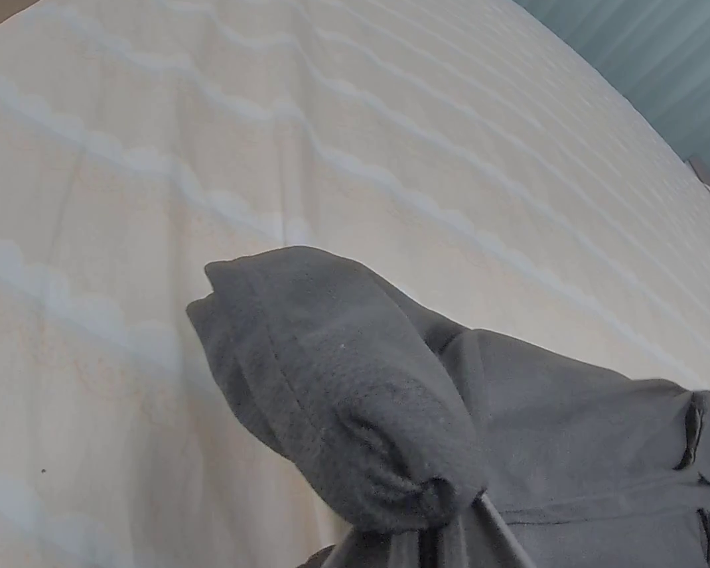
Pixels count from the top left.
Figure out whether the spot at pixel (264,521) or the spot at pixel (377,200) is nearer the camera. Answer: It's the spot at pixel (264,521).
I'd like to know the distance between the spot at pixel (240,139) and the spot at pixel (377,200). Answer: Close to 85 millimeters.
depth from camera for the spot at pixel (145,424) Answer: The spot at pixel (145,424) sits about 112 millimeters away.
